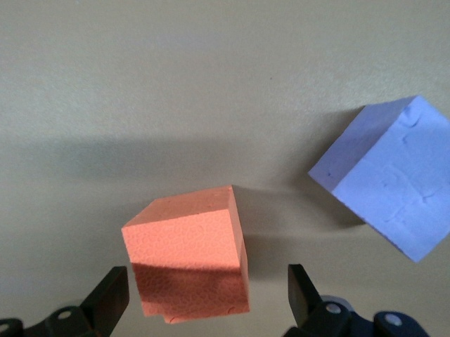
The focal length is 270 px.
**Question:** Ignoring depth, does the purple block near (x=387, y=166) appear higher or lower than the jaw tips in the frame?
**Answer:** Higher

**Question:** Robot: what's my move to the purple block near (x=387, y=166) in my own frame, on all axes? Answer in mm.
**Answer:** Right by 89 mm / up by 64 mm / back by 26 mm

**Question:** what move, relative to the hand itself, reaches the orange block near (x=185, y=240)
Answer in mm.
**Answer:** Left by 11 mm / up by 25 mm / back by 19 mm

